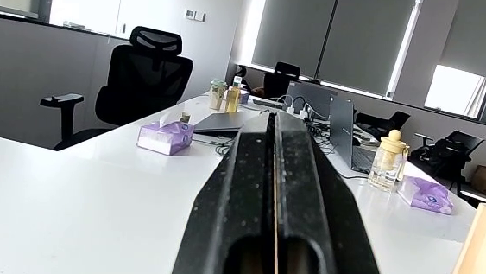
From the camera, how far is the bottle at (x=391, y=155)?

78.7 centimeters

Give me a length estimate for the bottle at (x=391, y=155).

18.5 centimeters

